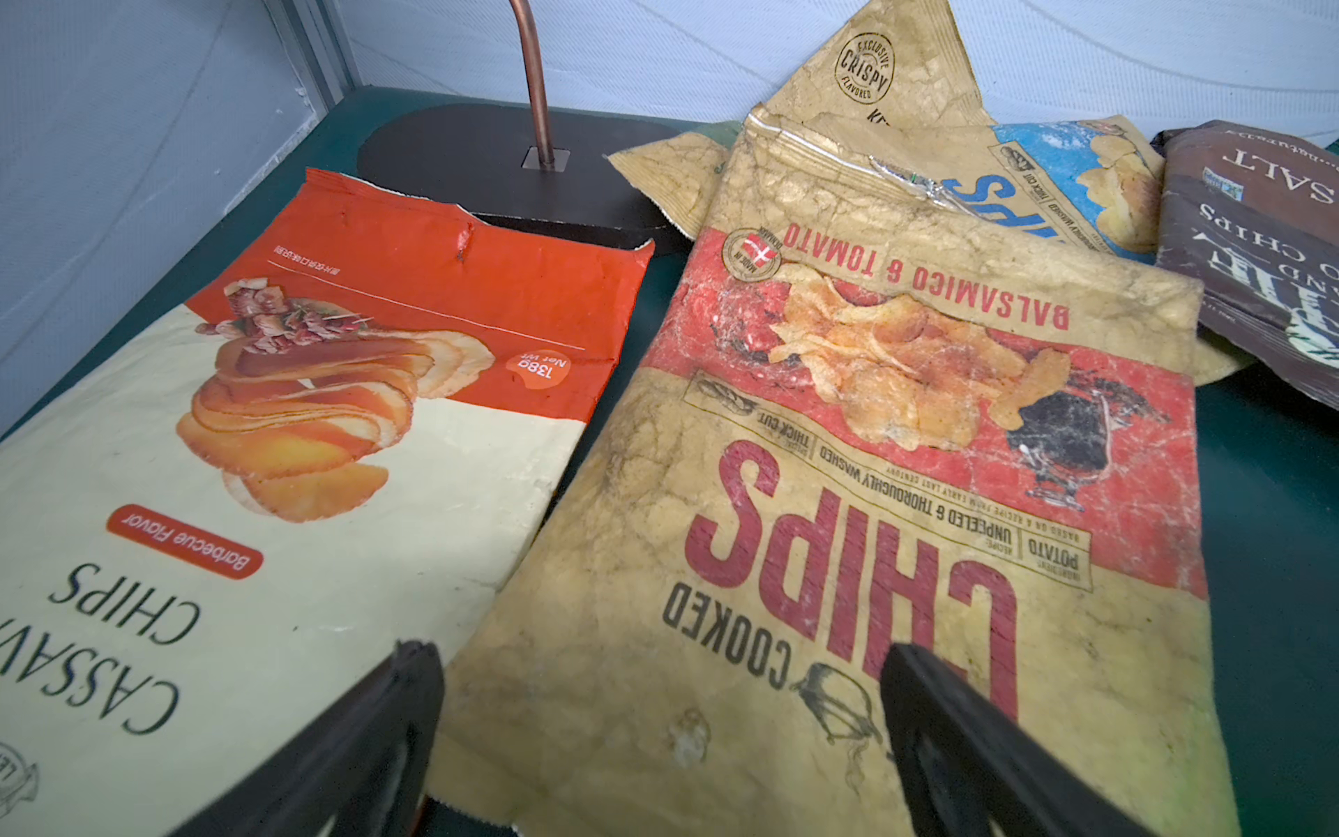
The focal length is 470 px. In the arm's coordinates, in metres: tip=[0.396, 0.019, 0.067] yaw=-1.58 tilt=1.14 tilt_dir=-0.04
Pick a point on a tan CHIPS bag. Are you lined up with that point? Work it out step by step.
Tan CHIPS bag: at (895, 451)
Spot straight below the gripper: (653, 704)
Offset right in the picture ≈ 0.091 m
Offset up in the picture ≈ 0.079 m
Picture right, in the arm's axes = (cos(yaw), sin(yaw)) = (cos(-1.58), sin(-1.58)) = (-0.009, -1.000)
Picture up, in the arm's axes = (-sin(yaw), cos(yaw)) = (1.000, -0.009)
Move = offset right × picture right + offset up × picture up = 0.091 × (-0.009, -1.000) + 0.079 × (1.000, -0.009) = (0.078, -0.092) m
New position = tip + move = (0.396, 0.019) + (0.078, -0.092) = (0.474, -0.073) m
Length of the move = √(0.078² + (-0.092)²) = 0.121 m
Lined up (within 0.02 m)? 0.121 ≥ 0.02, so no
